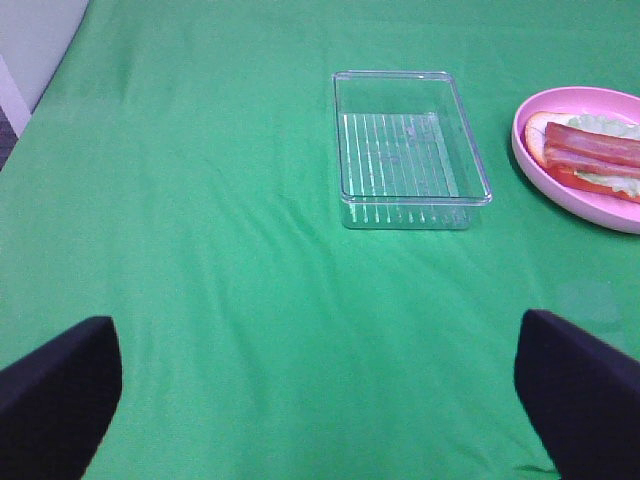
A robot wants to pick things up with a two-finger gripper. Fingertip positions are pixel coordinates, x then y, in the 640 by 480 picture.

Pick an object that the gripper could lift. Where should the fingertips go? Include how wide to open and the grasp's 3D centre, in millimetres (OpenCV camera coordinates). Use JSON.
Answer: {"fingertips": [[438, 155], [484, 158]], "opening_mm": 47, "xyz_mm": [148, -63, 510]}

